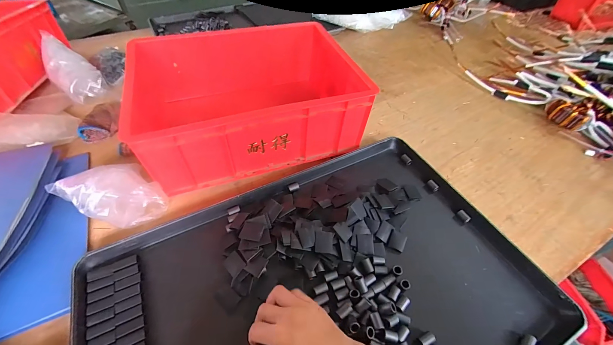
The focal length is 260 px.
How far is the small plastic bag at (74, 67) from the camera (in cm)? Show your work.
Endpoints: (40, 32), (106, 92)
Real span ~ 21.3 cm
Span in pixels = sqrt((106 - 40)**2 + (92 - 32)**2) = 89 px
Depth = focal length * real span / span in pixels = 260 * 21.3 / 89 = 62.2 cm
